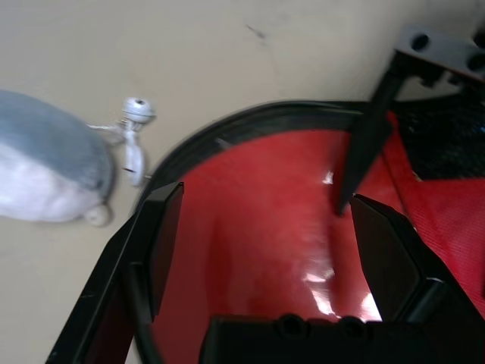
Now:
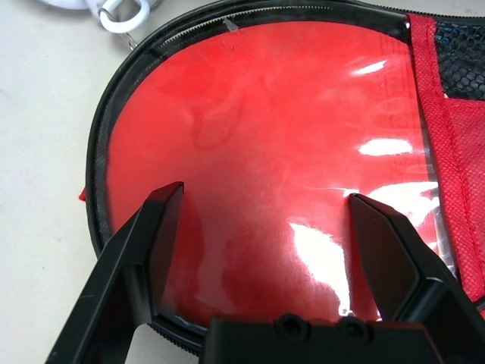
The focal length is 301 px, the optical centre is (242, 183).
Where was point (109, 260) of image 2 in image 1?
on the gripper
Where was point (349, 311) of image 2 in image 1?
out of view
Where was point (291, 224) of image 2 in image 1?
hidden
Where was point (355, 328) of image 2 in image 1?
on the gripper
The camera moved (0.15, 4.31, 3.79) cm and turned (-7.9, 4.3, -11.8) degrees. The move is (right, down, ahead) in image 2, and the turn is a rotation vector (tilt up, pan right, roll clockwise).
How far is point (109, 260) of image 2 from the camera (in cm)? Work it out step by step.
Match in image 1: it moves with the camera, so can't triangulate
Depth by eye ≈ 7.9 cm
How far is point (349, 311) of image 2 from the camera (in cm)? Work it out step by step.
Match in image 1: out of view, so can't triangulate
Depth by eye ≈ 11.9 cm
